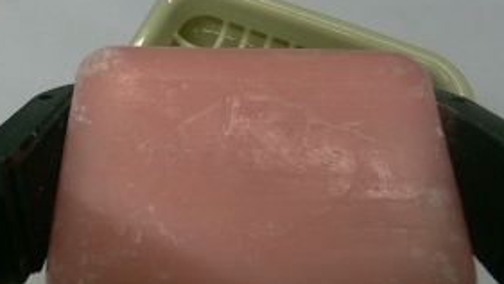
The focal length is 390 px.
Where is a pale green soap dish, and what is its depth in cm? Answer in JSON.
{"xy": [208, 13], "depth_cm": 16.3}
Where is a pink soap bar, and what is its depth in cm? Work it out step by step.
Position in the image: (257, 191)
Edge pixels: (61, 175), (452, 180)
Size in the image = sqrt((452 - 61)**2 + (180 - 175)**2) = 391 px
True size ~ 7.0 cm
Depth = focal length * true size / size in the image = 390 * 7.0 / 391 = 7.0 cm
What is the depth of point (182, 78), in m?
0.076
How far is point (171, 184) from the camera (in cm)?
6.8
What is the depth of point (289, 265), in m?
0.062
